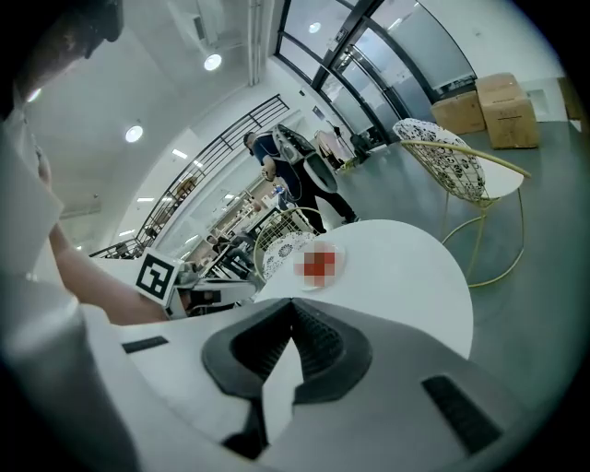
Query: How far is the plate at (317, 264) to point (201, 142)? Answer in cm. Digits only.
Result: 567
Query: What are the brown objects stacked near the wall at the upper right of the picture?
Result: Cardboard boxes
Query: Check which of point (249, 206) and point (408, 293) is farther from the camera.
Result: point (249, 206)
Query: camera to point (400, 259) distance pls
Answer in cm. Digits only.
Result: 20
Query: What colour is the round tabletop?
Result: The round tabletop is white.
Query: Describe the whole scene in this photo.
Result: A wide-angle view from a gripper looks over a round table in a bright indoor space with a railing and large glass doors. Patterned chairs with metal frames stand around the table, and a person in dark clothes stands behind it. Part of another person is visible close to the camera on the left.
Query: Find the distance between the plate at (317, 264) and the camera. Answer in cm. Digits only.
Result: 34
